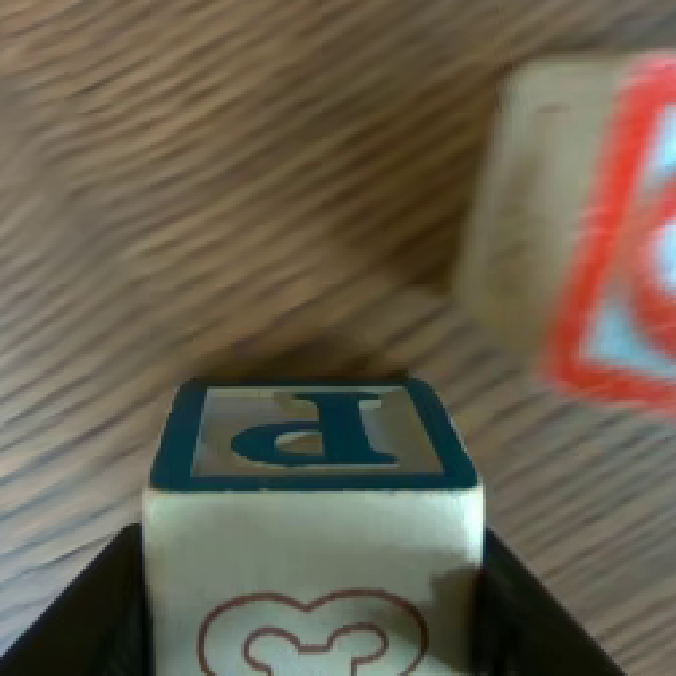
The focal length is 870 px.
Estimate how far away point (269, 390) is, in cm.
9.9
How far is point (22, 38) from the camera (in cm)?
9.4
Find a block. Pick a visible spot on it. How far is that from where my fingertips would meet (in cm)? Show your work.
Where the fingertips would meet: at (311, 570), depth ~ 9.5 cm
Block: at (312, 494), depth ~ 7.5 cm
Ahead = object depth - fingertip depth = 7.5 - 9.5 = -2.0 cm
Right of the fingertips ~ 0.0 cm
Down from the fingertips ~ -1.4 cm
Straight-line distance = sqrt(ahead**2 + right**2 + down**2) = sqrt((-2.0)**2 + 0.0**2 + (-1.4)**2) = 2.4 cm
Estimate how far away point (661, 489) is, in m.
0.110
